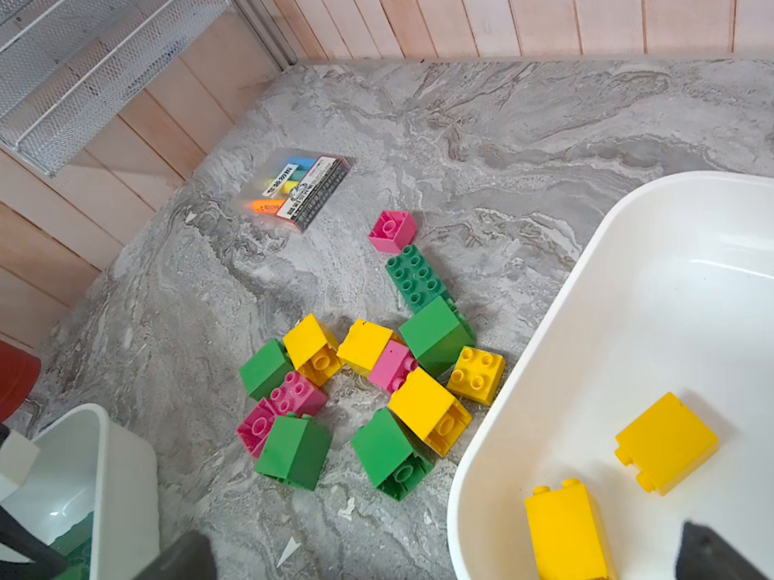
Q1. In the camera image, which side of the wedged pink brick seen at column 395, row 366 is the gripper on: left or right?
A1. Right.

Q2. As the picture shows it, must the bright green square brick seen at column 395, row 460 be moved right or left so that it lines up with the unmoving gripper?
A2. Right.

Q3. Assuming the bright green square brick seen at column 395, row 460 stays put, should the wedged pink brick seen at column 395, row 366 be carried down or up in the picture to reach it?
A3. Down.

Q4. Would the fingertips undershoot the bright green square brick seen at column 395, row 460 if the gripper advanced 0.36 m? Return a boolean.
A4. False

